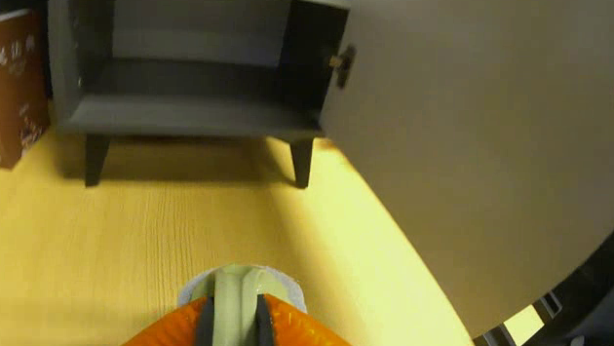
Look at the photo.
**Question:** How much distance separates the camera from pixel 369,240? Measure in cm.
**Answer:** 30 centimeters

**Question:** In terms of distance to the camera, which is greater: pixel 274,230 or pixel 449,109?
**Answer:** pixel 274,230

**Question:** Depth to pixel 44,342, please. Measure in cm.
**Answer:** 11 centimeters

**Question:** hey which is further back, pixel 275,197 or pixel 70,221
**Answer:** pixel 275,197

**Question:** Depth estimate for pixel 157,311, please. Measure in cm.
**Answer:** 17 centimeters

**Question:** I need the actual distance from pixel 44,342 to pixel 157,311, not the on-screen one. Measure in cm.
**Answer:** 8 centimeters

